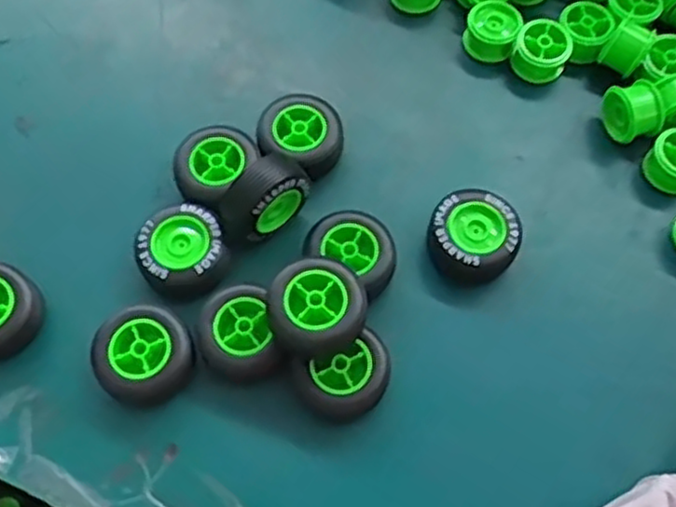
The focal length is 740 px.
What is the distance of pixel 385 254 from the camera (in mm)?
403

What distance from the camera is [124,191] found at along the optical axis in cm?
43.6

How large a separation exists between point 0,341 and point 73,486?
84mm

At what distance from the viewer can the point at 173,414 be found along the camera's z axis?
0.386 metres

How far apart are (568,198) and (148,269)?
0.238 metres

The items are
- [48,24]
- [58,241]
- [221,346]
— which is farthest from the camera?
[48,24]

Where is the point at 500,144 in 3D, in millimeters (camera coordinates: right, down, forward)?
(97, -65, 444)

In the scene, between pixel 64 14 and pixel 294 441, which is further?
pixel 64 14

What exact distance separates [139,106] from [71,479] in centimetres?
21.9

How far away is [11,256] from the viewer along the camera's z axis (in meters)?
0.420

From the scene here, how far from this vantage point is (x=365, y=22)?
0.476 m

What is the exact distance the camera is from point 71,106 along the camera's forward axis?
0.455 meters

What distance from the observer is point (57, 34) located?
0.473m

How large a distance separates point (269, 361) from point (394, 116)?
0.165 m

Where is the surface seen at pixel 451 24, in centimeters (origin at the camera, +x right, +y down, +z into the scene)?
(7.2, -14.6, 47.0)

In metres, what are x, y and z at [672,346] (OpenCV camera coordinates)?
(0.181, 0.050, 0.401)

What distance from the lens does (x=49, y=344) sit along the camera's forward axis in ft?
1.314

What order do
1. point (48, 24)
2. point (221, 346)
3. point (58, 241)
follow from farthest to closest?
point (48, 24)
point (58, 241)
point (221, 346)

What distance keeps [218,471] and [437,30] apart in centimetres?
29.5

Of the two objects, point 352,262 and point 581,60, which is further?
point 581,60

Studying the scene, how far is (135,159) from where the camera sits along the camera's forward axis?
44.5 centimetres

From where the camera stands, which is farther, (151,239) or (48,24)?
(48,24)

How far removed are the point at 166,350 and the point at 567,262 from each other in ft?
0.730
